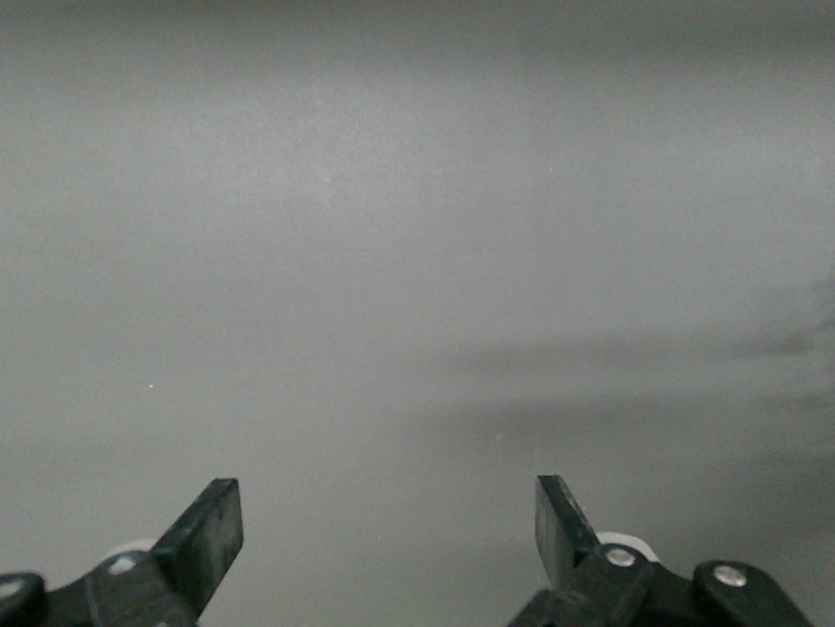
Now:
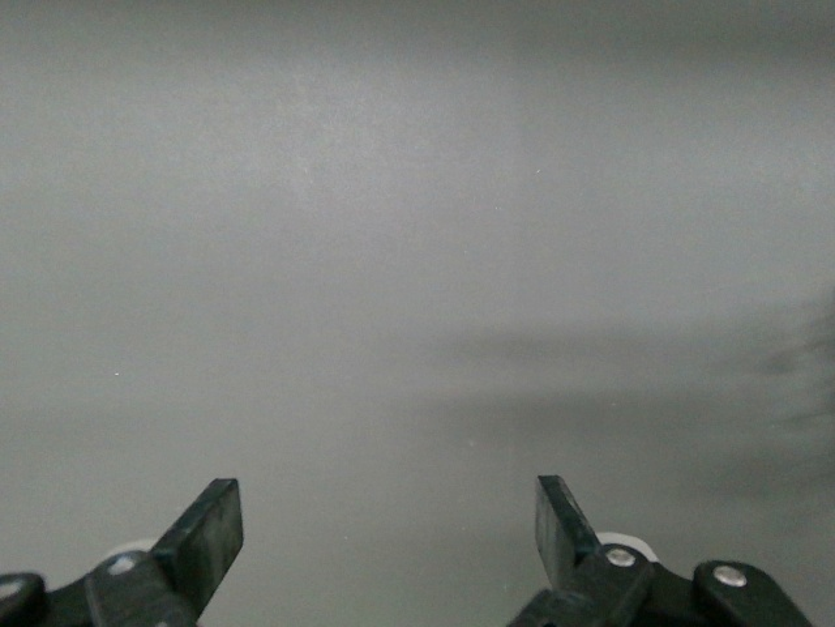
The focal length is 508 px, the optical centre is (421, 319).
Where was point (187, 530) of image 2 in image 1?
on the gripper
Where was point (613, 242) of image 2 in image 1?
[627, 234]
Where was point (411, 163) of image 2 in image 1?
[429, 168]
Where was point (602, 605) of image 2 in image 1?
on the gripper
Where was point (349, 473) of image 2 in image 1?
[380, 472]
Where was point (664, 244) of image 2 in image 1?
[676, 234]
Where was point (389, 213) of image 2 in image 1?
[409, 217]
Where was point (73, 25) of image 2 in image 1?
[103, 54]
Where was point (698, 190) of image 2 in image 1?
[706, 180]
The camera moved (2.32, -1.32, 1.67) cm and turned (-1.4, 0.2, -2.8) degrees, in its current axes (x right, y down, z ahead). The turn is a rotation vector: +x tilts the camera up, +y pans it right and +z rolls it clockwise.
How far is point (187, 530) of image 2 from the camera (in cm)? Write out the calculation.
In image 1: it moves with the camera, so can't triangulate
Depth ~ 11.9 cm
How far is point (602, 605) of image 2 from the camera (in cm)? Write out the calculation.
In image 1: it moves with the camera, so can't triangulate
Depth ~ 8.7 cm
